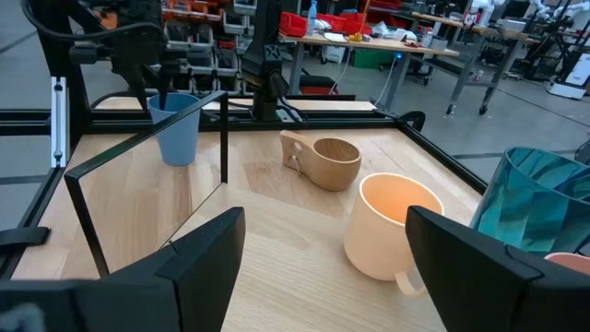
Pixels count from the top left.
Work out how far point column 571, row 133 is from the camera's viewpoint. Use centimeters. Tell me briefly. From the lens, point column 571, row 133 is about 351.4cm away.
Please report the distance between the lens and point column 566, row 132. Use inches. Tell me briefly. The z-distance from the camera to point column 566, row 132 is 138.7in.
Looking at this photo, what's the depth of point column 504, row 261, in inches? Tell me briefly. Point column 504, row 261 appears at a camera distance of 2.5in.
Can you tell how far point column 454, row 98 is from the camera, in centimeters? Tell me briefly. In camera coordinates, point column 454, row 98 has a depth of 344.2cm.
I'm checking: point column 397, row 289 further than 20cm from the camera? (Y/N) Y
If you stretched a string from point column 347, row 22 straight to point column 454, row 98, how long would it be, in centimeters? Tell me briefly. A straight line from point column 347, row 22 to point column 454, row 98 would be 175.8cm long.
